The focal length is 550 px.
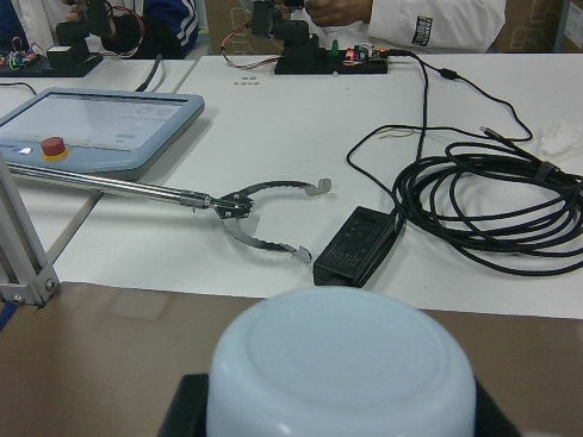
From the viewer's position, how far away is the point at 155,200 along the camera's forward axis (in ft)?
2.160

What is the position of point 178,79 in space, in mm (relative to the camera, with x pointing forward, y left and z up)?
(983, 202, 250)

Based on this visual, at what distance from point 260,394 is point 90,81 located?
0.999 m

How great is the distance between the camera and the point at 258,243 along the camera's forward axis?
592mm

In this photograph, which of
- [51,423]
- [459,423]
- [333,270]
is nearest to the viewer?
[459,423]

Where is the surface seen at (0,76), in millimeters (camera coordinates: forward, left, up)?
(1035, 551, 269)

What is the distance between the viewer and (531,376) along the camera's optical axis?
374 mm

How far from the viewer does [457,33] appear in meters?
1.158

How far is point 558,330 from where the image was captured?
402 mm

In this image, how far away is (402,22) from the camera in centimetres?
113.1

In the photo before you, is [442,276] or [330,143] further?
[330,143]

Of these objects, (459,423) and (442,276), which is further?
(442,276)

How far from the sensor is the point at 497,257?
22.46 inches

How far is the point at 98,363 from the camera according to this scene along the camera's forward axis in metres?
0.405

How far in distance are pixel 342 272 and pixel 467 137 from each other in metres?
0.343

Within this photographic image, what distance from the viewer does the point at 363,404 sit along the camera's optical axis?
0.106m

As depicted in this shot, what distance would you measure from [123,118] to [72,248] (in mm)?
255

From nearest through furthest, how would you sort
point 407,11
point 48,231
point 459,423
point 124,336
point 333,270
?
point 459,423
point 124,336
point 333,270
point 48,231
point 407,11

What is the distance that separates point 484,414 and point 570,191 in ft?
1.873

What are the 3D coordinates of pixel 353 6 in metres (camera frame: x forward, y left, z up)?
(1.109, -0.125, 0.429)

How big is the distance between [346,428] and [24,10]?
147.4 centimetres

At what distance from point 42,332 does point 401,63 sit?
75.6cm

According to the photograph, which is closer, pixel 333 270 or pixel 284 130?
pixel 333 270
